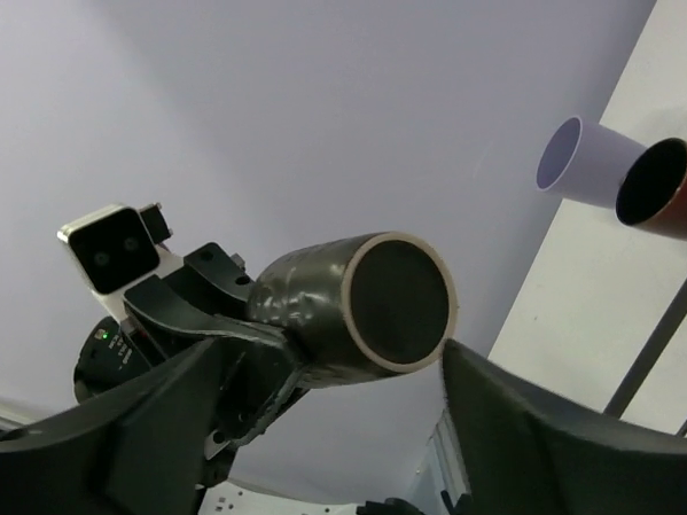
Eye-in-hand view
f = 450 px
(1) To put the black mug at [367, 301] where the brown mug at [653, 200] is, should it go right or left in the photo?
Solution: right
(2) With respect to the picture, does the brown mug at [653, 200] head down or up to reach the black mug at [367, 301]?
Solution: down
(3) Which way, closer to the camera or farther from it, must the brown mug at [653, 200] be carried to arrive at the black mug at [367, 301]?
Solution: closer
